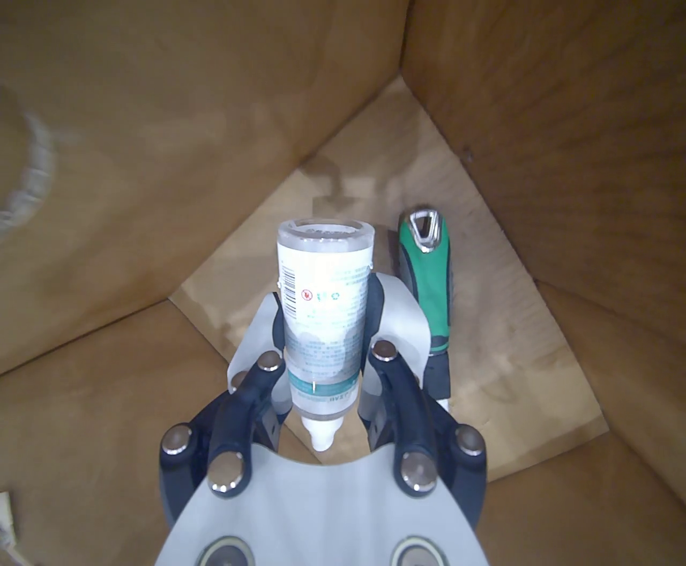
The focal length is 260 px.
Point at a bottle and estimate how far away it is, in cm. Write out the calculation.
Pixel: (325, 258)
Opposite edges: (285, 333), (361, 337)
Size in pixels = √((361 − 285)² + (337 − 333)²) = 76 px
Actual size ≈ 3.6 cm
Distance = focal length × actual size ÷ size in pixels = 260 × 3.6 ÷ 76 = 12.3 cm
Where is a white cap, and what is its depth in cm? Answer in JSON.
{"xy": [322, 439], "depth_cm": 15.3}
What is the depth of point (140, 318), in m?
0.191
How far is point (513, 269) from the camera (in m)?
0.169
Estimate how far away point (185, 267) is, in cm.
18.7
